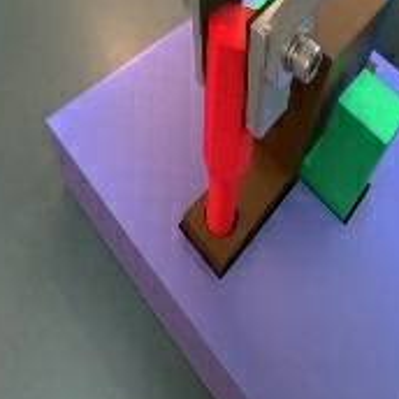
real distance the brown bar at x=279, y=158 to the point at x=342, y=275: 0.062 meters
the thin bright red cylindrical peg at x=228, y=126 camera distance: 0.145 meters
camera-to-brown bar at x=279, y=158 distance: 0.217 meters
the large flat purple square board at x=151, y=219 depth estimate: 0.209 meters
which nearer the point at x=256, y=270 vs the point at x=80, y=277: the point at x=256, y=270
